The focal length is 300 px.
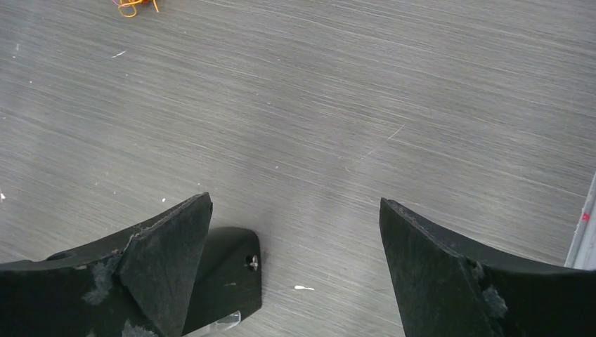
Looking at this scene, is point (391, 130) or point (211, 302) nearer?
point (211, 302)

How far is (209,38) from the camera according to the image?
45.1 cm

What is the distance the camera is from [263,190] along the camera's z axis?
42.1 cm

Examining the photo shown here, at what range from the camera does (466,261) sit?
74mm

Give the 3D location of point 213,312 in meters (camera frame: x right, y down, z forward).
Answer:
(-0.084, 0.138, 0.292)

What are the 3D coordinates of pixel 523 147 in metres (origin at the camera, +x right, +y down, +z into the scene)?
(0.282, -0.028, 0.379)

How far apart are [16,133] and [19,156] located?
0.039 metres

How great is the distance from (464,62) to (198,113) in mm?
372

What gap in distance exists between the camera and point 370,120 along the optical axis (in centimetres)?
40.8

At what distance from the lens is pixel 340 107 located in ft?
1.362

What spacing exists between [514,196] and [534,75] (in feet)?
0.517

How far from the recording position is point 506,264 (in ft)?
0.228

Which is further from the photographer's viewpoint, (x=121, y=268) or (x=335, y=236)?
(x=335, y=236)

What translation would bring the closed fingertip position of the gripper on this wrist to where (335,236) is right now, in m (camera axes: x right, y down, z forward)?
(0.050, 0.072, 0.253)

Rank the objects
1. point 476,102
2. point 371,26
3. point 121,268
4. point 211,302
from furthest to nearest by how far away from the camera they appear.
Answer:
1. point 371,26
2. point 476,102
3. point 211,302
4. point 121,268

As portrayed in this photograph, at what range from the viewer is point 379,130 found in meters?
0.406

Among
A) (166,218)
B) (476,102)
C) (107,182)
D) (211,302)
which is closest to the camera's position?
(166,218)

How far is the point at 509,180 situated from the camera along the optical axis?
0.378 metres

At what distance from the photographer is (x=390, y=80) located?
16.09 inches

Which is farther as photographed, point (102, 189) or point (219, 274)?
point (102, 189)

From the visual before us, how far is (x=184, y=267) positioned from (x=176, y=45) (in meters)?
0.432

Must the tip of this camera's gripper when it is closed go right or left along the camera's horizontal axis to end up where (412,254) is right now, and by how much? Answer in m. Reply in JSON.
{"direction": "right", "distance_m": 0.043}

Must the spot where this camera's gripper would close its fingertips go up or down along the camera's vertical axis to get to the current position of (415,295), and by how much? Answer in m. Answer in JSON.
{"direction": "down", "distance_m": 0.027}

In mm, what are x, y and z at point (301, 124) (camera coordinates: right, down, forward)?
(3, -62, 421)

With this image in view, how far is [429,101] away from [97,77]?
497mm

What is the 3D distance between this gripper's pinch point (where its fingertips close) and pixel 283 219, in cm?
27.0

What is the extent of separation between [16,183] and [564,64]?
805mm
